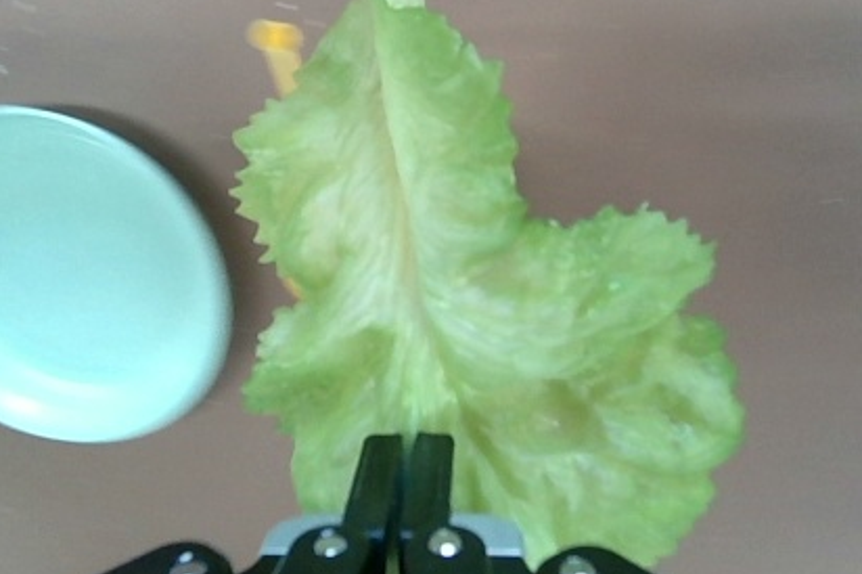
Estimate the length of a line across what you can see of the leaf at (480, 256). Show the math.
Real size ~ 9.9 cm
Edge pixels: (274, 267), (709, 245)
Size in pixels = sqrt((709 - 274)**2 + (267 - 245)**2) = 436 px
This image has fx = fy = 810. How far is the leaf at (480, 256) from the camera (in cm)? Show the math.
Distance from the camera = focal length * real size / size in pixels = 810 * 9.9 / 436 = 18.4 cm
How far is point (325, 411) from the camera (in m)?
0.174
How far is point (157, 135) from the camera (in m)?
0.427
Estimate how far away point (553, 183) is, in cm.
41.5
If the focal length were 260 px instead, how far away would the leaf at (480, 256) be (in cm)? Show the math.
Distance from the camera = focal length * real size / size in pixels = 260 * 9.9 / 436 = 5.9 cm
